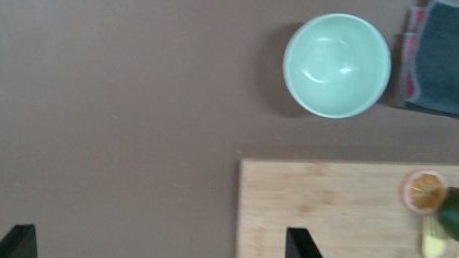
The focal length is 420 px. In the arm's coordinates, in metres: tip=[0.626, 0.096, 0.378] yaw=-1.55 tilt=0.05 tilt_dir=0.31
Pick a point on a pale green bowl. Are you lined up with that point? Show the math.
Pale green bowl: pixel (337, 62)
Spot straight below the gripper: (186, 110)
Error right in the image ≈ 0.188 m
Error up in the image ≈ 0.059 m
Image right, in the arm's axes = (cos(yaw), sin(yaw)) = (cos(-1.55), sin(-1.55)) = (0.021, -1.000)
Image up, in the arm's axes = (-sin(yaw), cos(yaw)) = (1.000, 0.021)
Move = error right × image right + error up × image up = 0.188 × (0.021, -1.000) + 0.059 × (1.000, 0.021) = (0.063, -0.187) m
Target = tip + move = (0.626, 0.096) + (0.063, -0.187) = (0.689, -0.091) m
Distance to move = √(0.063² + (-0.187)²) = 0.197 m
Lined up (within 0.02 m)? 0.197 ≥ 0.02, so no
